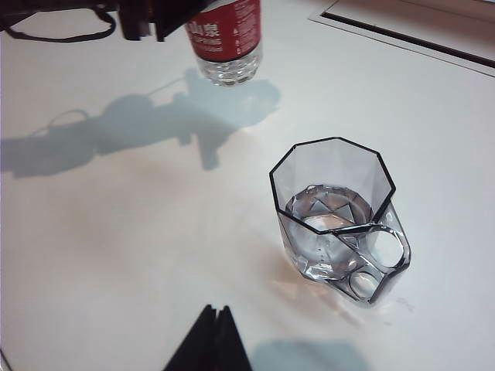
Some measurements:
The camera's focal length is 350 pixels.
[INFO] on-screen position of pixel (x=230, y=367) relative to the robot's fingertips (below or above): Below.
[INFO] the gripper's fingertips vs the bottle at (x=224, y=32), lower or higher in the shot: Lower.
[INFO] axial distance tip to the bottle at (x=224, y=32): 10 inches.
